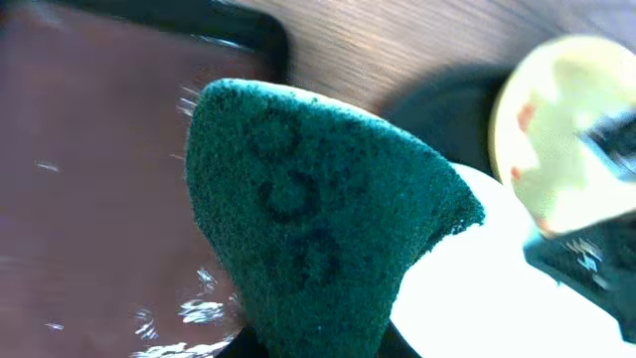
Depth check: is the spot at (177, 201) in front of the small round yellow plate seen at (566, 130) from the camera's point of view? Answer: Yes.
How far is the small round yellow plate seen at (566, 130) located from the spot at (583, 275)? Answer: 5.8 inches.
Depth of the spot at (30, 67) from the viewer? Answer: 7.9 inches.
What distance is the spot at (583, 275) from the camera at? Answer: 8.6 inches.
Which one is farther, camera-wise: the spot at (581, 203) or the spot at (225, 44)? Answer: The spot at (581, 203).
